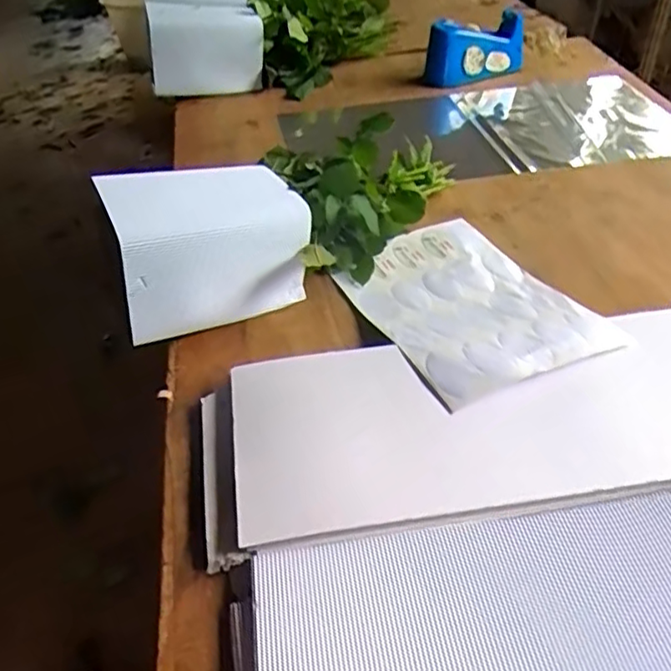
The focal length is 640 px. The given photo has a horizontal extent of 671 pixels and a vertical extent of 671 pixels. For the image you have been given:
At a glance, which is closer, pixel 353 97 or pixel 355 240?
pixel 355 240

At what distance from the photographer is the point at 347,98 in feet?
3.809

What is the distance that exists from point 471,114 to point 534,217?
0.415 meters

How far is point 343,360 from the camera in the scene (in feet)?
2.124

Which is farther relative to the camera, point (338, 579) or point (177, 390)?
point (177, 390)

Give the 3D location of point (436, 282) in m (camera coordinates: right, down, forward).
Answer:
(0.123, -0.064, 0.773)

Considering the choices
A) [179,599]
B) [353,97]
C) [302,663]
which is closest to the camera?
[302,663]

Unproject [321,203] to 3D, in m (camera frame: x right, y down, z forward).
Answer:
(-0.015, -0.147, 0.708)

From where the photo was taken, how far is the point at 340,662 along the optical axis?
17.84 inches

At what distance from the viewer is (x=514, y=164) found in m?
0.937

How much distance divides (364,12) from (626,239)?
0.731m

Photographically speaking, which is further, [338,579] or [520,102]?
[520,102]

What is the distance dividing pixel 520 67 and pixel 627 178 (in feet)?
1.248

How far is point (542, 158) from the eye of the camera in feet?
3.169

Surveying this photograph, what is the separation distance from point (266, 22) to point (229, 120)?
0.170 meters

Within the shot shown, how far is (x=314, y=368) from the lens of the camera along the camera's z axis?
648mm

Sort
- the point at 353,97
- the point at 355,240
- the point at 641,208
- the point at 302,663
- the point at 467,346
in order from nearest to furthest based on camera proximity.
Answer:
the point at 302,663
the point at 467,346
the point at 355,240
the point at 641,208
the point at 353,97

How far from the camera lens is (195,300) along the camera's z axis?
696 mm

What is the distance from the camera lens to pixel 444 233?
2.764 feet

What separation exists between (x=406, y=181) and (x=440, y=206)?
63 millimetres

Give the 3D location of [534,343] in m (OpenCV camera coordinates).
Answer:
(0.204, 0.008, 0.649)

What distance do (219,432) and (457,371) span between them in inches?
9.46

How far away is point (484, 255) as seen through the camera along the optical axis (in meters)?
0.805
